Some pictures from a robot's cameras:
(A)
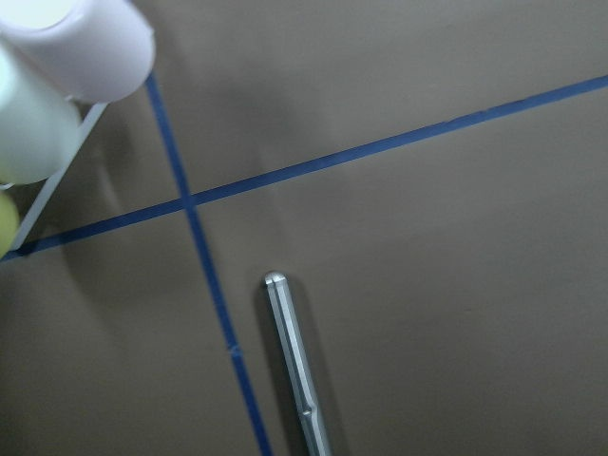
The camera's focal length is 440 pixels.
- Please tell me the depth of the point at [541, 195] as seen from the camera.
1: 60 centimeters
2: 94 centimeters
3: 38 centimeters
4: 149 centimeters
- 3
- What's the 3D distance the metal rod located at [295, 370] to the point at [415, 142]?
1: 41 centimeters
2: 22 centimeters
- 2
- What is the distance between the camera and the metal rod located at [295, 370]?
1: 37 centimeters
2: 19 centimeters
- 1
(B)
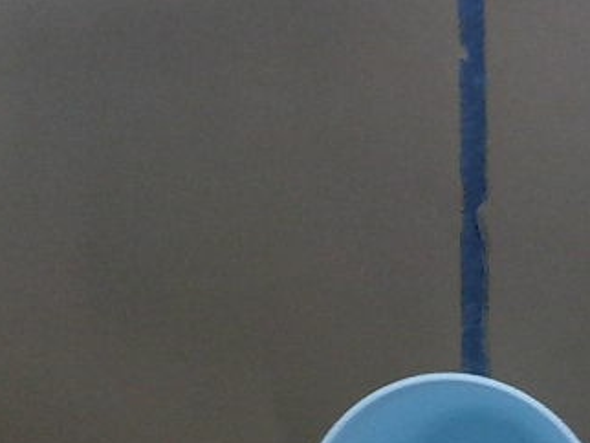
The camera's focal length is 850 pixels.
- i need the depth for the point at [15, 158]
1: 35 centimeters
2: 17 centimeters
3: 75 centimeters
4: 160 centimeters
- 1
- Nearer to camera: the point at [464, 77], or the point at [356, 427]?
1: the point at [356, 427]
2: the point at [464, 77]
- 1
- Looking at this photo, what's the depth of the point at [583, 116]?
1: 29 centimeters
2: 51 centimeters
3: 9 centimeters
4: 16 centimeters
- 1
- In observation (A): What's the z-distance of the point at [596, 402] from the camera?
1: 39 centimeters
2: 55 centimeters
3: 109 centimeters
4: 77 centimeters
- 1
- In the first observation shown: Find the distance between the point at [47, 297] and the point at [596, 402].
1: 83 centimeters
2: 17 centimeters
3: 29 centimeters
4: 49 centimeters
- 4
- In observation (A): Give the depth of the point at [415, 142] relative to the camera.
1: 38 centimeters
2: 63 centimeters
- 1
